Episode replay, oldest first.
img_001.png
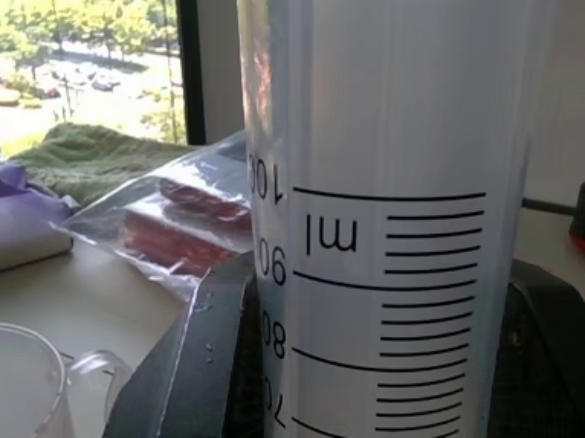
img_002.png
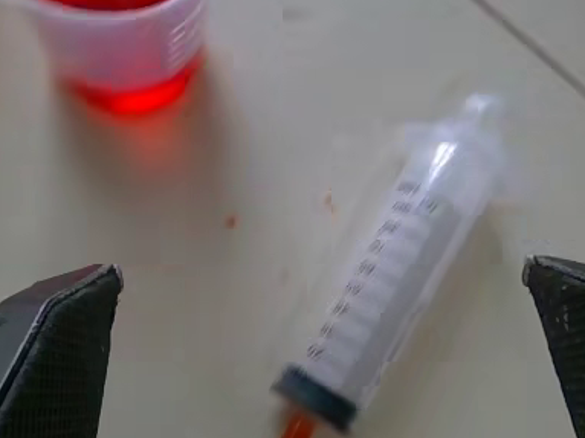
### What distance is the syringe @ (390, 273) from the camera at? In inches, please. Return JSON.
{"estimate_in": 9.9}

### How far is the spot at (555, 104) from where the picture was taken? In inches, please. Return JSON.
{"estimate_in": 12.0}

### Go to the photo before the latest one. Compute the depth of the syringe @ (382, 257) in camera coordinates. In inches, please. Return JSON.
{"estimate_in": 2.6}

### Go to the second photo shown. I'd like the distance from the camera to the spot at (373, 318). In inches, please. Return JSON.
{"estimate_in": 9.3}

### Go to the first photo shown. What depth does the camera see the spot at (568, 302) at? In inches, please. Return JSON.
{"estimate_in": 2.9}

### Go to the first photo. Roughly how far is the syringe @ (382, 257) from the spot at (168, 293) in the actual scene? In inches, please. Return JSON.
{"estimate_in": 13.9}

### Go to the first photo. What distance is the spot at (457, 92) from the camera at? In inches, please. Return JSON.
{"estimate_in": 2.5}

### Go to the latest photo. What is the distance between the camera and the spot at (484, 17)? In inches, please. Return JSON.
{"estimate_in": 12.2}

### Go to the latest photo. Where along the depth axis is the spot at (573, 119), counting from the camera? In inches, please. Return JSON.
{"estimate_in": 12.1}

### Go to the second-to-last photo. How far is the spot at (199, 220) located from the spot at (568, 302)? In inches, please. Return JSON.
{"estimate_in": 14.0}

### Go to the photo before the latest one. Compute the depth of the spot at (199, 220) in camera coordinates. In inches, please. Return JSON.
{"estimate_in": 16.3}

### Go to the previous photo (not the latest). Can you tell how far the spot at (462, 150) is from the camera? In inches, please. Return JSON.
{"estimate_in": 2.5}

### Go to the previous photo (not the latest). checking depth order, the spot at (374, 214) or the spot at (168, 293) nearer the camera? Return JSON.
{"estimate": "spot at (374, 214)"}

